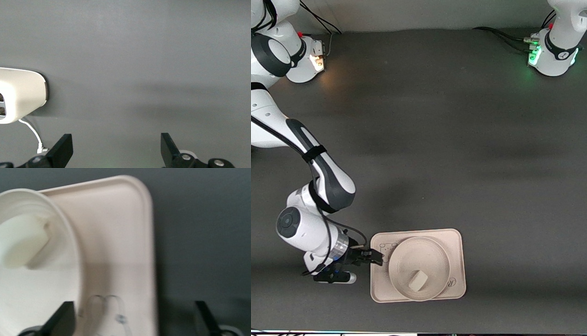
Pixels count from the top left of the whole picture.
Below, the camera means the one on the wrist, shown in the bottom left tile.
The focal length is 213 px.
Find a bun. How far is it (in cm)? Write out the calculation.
Position in the image: (19, 241)
Opposite edges: (3, 222), (35, 254)
Size in pixels = sqrt((35 - 3)**2 + (254 - 222)**2) = 45 px
Actual size ~ 4.5 cm
Distance from the camera = focal length * actual size / size in pixels = 213 * 4.5 / 45 = 21.3 cm
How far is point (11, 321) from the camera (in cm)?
25.8
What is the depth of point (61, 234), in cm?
23.7
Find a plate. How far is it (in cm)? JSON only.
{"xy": [69, 227], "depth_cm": 23.0}
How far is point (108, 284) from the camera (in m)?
0.213
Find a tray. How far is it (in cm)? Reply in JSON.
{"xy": [126, 228], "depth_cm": 21.0}
